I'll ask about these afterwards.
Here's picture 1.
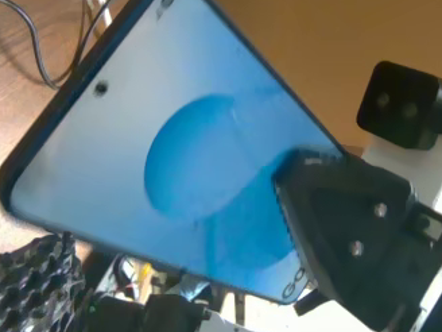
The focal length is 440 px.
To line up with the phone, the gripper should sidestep left.
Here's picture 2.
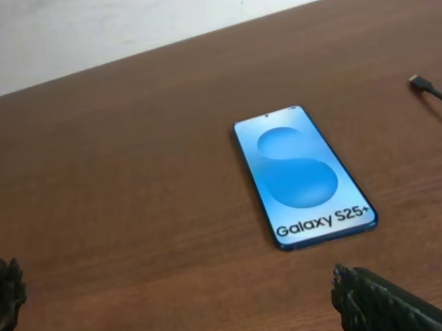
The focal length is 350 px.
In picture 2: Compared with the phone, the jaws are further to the left in the image.
